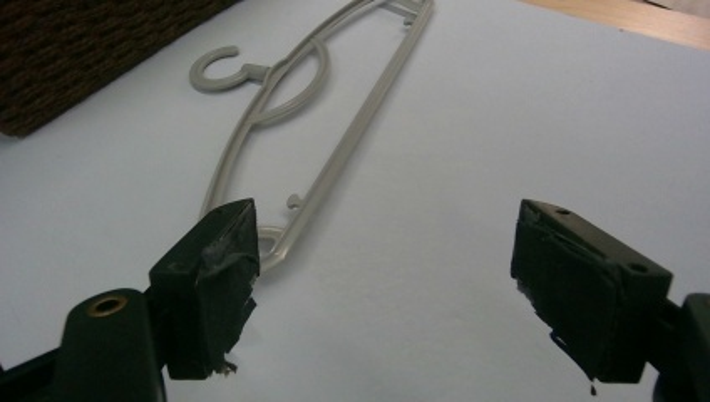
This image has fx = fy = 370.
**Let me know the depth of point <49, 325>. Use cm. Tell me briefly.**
21 centimetres from the camera.

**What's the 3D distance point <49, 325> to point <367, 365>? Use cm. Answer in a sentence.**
They're about 19 centimetres apart.

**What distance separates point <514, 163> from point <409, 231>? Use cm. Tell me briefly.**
About 10 centimetres.

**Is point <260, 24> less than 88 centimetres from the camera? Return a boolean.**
true

